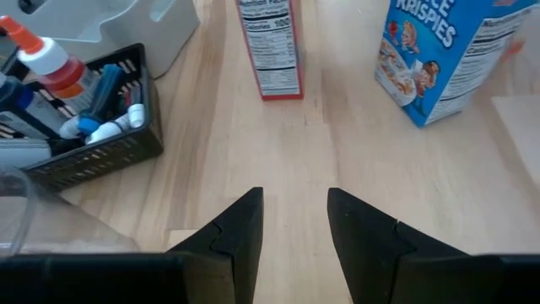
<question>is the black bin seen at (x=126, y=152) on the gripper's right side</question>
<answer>no</answer>
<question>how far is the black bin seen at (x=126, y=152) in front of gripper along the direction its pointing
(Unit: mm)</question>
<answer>124</answer>
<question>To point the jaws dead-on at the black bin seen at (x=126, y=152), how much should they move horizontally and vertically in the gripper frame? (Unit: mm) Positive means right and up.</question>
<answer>(-136, -23)</answer>
